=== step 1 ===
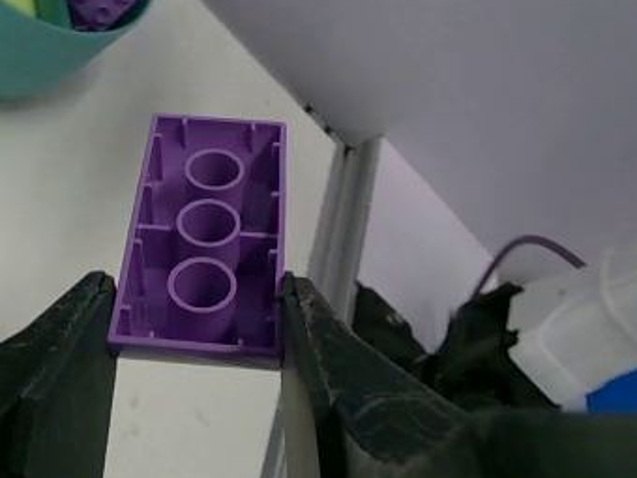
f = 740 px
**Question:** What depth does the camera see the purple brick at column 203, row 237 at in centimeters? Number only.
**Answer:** 15.9

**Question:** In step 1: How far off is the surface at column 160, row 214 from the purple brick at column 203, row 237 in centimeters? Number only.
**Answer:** 1.3

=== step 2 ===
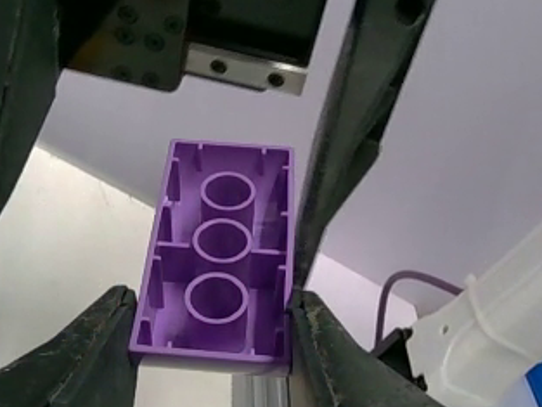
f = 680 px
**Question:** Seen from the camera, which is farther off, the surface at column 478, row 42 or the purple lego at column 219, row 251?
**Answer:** surface at column 478, row 42

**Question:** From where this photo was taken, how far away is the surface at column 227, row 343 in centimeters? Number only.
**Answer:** 13.9

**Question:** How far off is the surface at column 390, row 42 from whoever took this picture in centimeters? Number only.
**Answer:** 17.9

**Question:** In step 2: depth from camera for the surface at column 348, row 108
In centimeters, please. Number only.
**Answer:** 17.9

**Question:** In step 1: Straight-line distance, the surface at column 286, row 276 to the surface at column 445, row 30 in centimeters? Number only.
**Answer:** 55.4

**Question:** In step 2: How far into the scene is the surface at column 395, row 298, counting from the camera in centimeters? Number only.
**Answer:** 83.4

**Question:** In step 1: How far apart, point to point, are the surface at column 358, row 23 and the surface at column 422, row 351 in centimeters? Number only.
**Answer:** 29.2

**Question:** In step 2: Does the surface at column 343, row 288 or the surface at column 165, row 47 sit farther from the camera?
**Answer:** surface at column 343, row 288

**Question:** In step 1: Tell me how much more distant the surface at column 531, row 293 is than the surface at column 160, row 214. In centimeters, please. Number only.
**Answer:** 33.1

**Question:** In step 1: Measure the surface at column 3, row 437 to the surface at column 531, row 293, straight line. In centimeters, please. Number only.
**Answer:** 45.5

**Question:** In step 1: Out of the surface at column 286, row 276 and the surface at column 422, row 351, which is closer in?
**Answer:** surface at column 286, row 276

